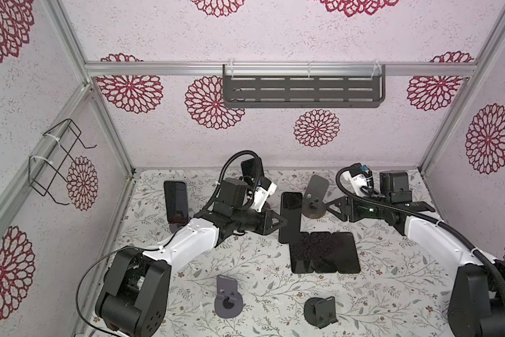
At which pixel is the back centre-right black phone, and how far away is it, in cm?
(347, 259), 98.2 cm
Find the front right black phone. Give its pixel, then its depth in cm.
(346, 259), 98.1 cm
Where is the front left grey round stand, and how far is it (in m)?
(229, 302), 0.847 m
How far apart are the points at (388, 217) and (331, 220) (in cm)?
40.0
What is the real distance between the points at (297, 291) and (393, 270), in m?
0.31
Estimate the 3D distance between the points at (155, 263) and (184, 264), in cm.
9.1
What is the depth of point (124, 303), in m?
0.48
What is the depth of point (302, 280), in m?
0.94
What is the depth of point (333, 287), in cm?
93.2
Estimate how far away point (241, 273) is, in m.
0.96
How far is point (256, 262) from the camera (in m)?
0.98
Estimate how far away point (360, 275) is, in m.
0.96
